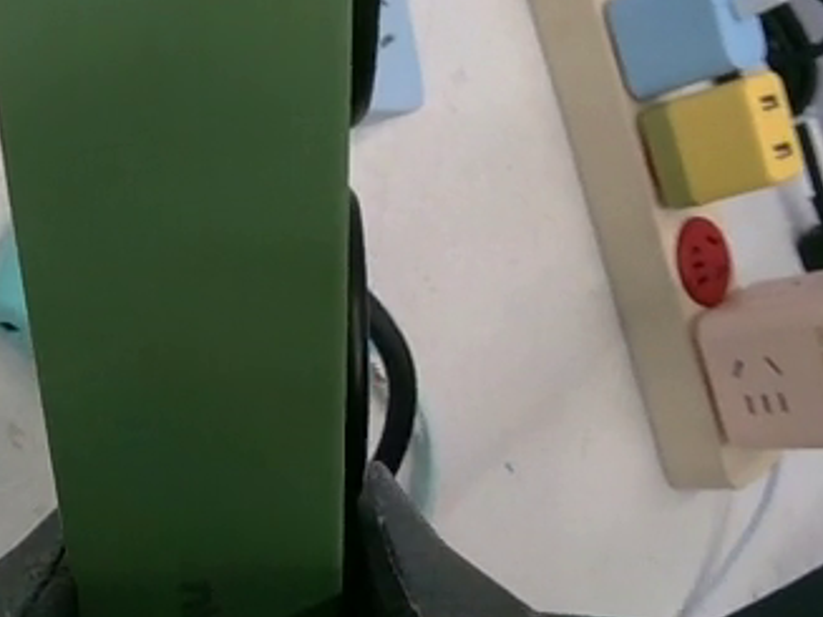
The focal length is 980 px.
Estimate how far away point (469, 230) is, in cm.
36.2
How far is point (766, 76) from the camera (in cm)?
35.0
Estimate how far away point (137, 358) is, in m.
0.093
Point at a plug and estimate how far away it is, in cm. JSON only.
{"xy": [723, 142], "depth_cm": 35.5}
